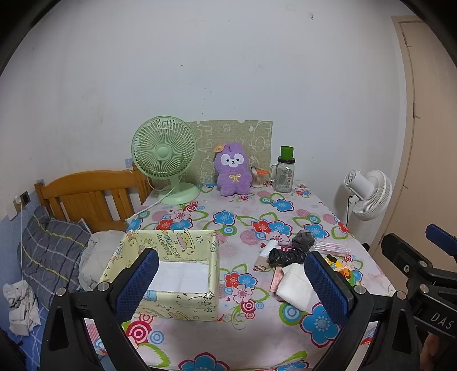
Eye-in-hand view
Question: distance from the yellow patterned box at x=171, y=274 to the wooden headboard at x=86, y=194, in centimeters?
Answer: Straight line: 79.1 centimeters.

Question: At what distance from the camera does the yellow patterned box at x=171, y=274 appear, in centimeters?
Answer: Looks like 34.9 centimeters.

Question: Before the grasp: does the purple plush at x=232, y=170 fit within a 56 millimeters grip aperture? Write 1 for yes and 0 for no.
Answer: 0

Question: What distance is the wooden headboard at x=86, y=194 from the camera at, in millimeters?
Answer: Roughly 729 millimeters.

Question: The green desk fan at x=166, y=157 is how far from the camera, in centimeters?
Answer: 51.5 centimeters, roughly.

